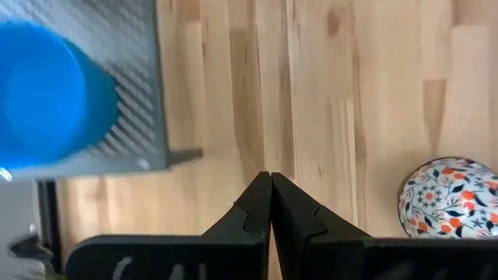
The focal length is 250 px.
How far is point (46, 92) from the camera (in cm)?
22.6
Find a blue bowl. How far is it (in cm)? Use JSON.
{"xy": [57, 92], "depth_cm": 22.3}
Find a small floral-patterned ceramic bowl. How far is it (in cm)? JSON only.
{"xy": [448, 198], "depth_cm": 33.0}
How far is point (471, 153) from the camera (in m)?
0.351
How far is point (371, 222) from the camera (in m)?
0.369
